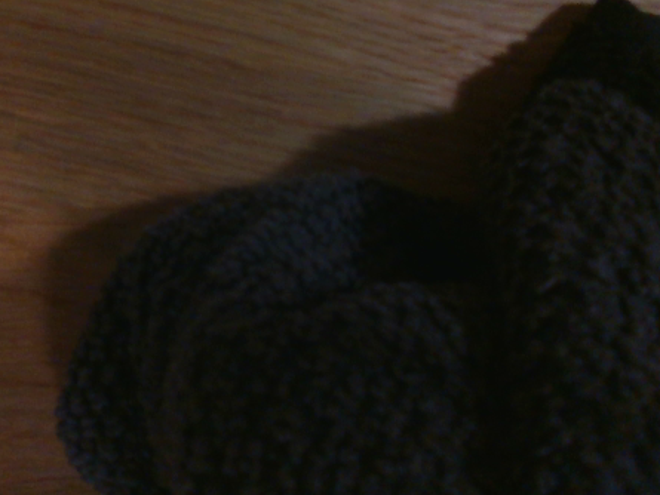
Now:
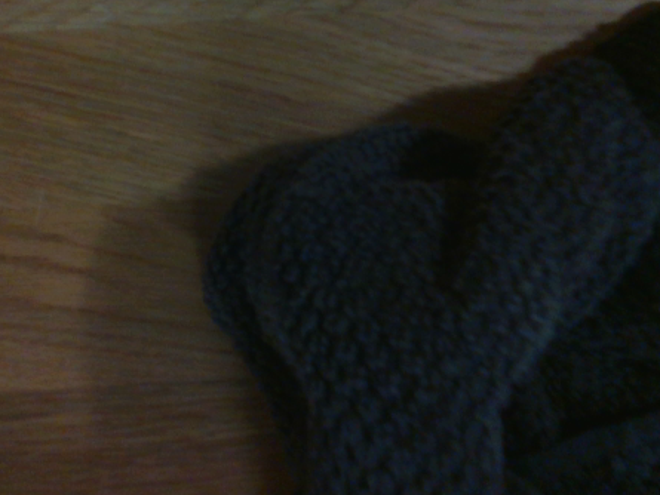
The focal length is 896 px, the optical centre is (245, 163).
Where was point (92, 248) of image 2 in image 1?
out of view
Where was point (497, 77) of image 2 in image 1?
[520, 36]
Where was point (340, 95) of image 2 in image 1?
[313, 60]
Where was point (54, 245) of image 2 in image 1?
out of view
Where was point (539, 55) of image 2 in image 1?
[572, 7]
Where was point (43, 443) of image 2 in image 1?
out of view
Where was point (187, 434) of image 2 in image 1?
out of view
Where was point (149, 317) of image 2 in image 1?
[47, 378]
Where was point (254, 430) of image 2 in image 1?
out of view
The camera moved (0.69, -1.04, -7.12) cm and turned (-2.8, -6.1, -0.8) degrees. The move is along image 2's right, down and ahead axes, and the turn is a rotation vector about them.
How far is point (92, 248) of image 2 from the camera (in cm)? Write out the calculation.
In image 1: out of view, so can't triangulate
Estimated depth ≈ 25.0 cm
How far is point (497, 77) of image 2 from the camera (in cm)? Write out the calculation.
In image 1: (520, 36)
Lens distortion: small
Without the rotation = (520, 36) rotated by (2.8, 6.1, 0.8) degrees = (633, -10)
Disparity in x = 633 - 497 = 136 px
Pixels from centre = 633 - 245 = 388 px
Depth = (focal length × move right - pixels from centre × move ahead) / disparity = (896 × 0.69 - 388 × (-7.12)) / 136 = (618.24 - (-2762.56)) / 136 = 3380.8 / 136 = 24.9 cm
